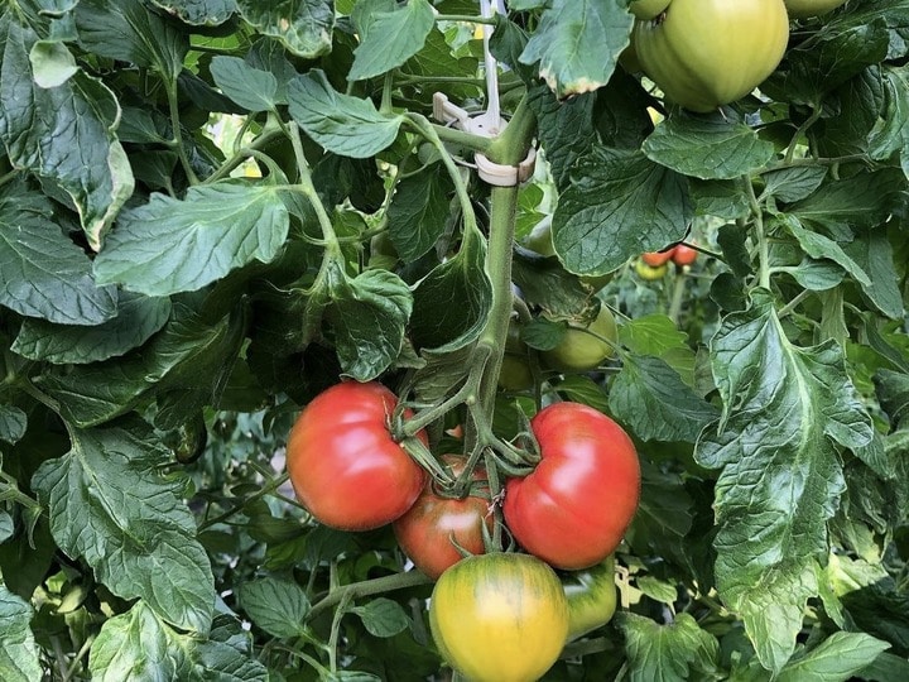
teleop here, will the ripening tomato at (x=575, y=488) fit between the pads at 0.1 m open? Yes
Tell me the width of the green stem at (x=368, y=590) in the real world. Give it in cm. 0.8 cm
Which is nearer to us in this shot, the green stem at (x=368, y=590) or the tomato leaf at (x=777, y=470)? The tomato leaf
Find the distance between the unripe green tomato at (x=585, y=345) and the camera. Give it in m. 0.744 m
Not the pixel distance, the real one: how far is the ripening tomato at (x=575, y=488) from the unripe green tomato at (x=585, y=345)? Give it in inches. 5.4 in
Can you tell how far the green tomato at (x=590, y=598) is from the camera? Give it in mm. 688 mm
